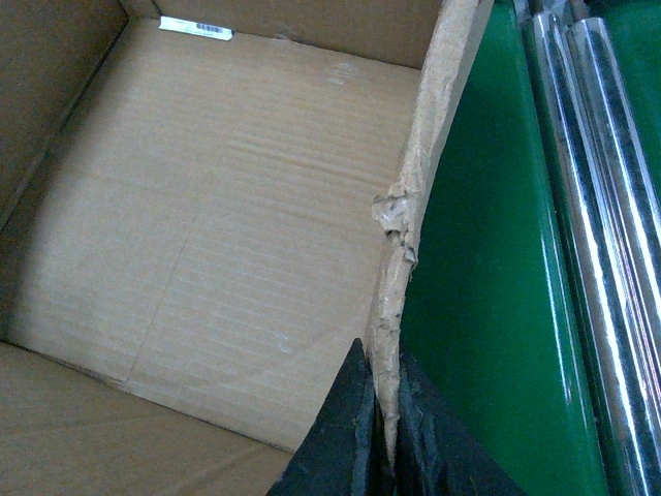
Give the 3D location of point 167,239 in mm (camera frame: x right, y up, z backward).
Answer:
(-122, 13, -297)

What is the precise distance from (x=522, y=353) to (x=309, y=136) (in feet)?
0.736

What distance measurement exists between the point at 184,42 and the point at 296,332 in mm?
276

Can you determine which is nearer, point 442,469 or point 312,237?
point 442,469

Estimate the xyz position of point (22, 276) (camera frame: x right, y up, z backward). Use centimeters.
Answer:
(-22.5, -1.4, -29.2)

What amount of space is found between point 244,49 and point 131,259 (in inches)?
7.99

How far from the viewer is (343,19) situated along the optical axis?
12.34 inches

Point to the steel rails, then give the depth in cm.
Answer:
[594, 207], 31.6 cm

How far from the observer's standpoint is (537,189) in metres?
0.329

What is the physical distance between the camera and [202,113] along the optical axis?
33.4cm

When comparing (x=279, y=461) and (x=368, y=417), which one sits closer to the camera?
(x=368, y=417)

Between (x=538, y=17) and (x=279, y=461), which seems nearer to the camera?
(x=279, y=461)

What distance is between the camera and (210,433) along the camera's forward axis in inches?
9.53

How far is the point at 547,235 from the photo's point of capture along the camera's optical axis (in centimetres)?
31.6

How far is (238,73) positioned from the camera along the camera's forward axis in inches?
13.59

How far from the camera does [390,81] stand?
337mm

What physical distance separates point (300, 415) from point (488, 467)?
207mm

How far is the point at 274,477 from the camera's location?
211 millimetres
